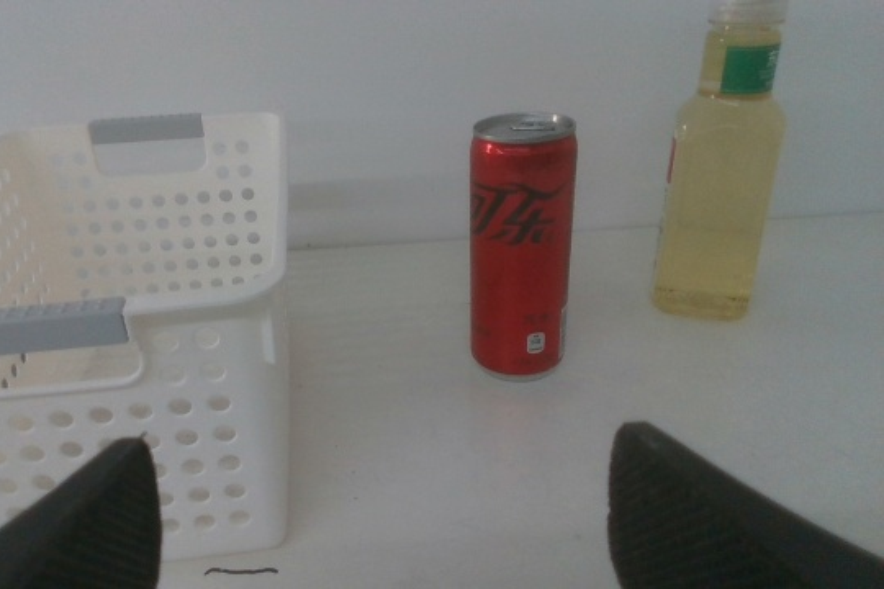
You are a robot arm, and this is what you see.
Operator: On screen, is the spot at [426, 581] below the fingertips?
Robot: Yes
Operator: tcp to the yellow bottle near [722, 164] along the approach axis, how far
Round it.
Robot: 34 centimeters
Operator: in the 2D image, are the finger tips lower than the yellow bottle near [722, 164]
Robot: Yes
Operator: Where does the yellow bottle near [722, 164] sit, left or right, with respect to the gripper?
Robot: Right
